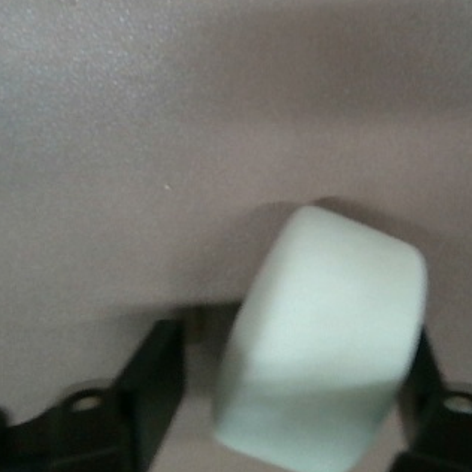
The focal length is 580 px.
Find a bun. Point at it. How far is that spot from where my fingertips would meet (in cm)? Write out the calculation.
Where the fingertips would meet: at (288, 371), depth ≈ 16.4 cm
Bun: at (320, 342), depth ≈ 12.1 cm
Ahead = object depth - fingertip depth = 12.1 - 16.4 = -4.3 cm
Right of the fingertips ≈ 1.0 cm
Down from the fingertips ≈ -2.2 cm
Straight-line distance = √(ahead² + right² + down²) = √((-4.3)² + 1.0² + (-2.2)²) = 4.9 cm
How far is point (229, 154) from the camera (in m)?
0.145
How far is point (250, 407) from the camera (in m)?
0.121
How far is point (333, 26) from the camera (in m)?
0.140
